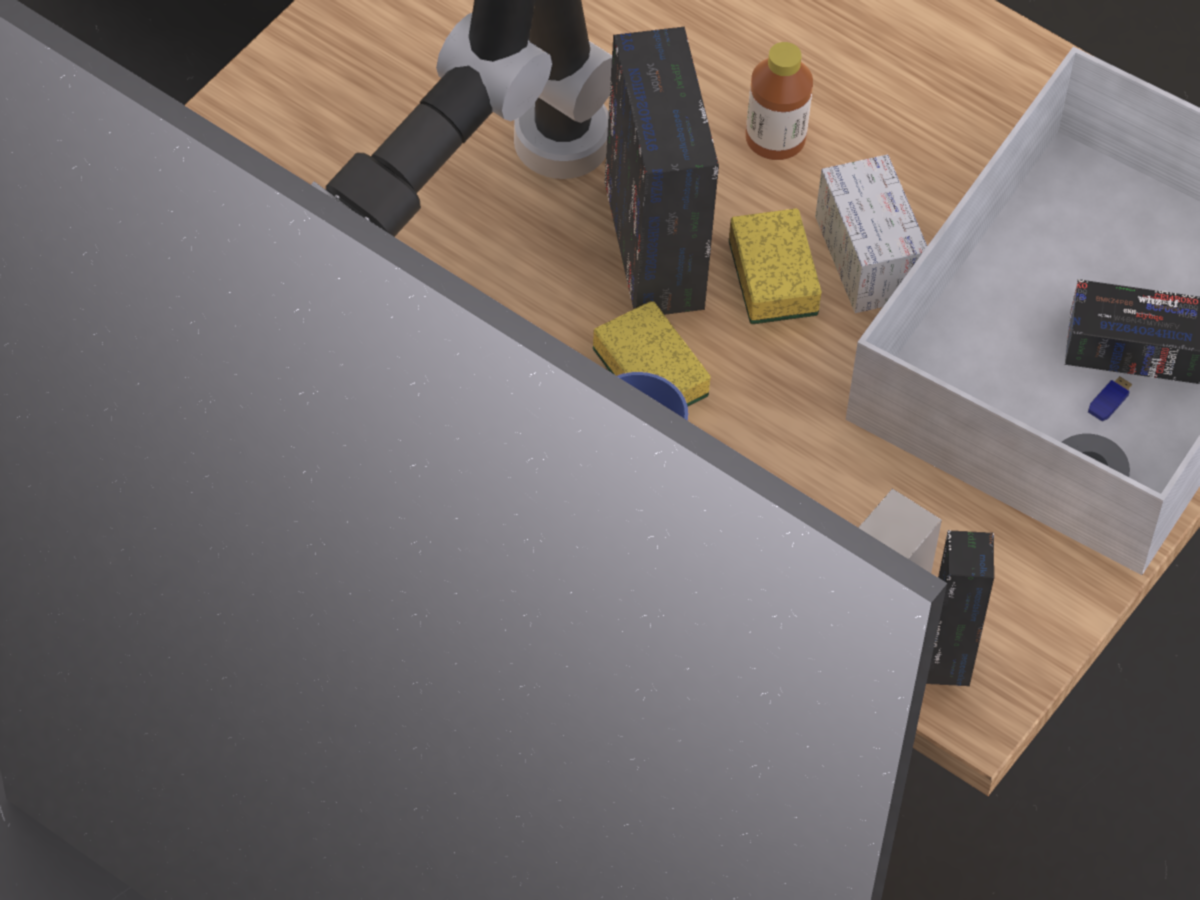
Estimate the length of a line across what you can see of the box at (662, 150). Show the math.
Physical size: about 26.1 cm
Opposite edges: (662, 29), (662, 312)
Size in pixels = 312 - 29 = 283 px
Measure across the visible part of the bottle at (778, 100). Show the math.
Physical size: about 5.7 cm
Opposite edges: (749, 97), (810, 104)
Size in pixels = sqrt((810 - 749)^2 + (104 - 97)^2) = 61 px
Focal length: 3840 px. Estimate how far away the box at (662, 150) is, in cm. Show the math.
Depth = focal length * physical size / size in pixels = 3840 * 26.1 / 283 = 354.1 cm
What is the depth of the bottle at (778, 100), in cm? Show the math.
Depth = focal length * physical size / size in pixels = 3840 * 5.7 / 61 = 358.8 cm
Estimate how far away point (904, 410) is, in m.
3.38
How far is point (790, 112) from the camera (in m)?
3.54
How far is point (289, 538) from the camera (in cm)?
323.8
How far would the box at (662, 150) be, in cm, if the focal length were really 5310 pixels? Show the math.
Depth = focal length * physical size / size in pixels = 5310 * 26.1 / 283 = 489.7 cm
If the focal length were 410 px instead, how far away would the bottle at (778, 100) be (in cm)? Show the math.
Depth = focal length * physical size / size in pixels = 410 * 5.7 / 61 = 38.3 cm
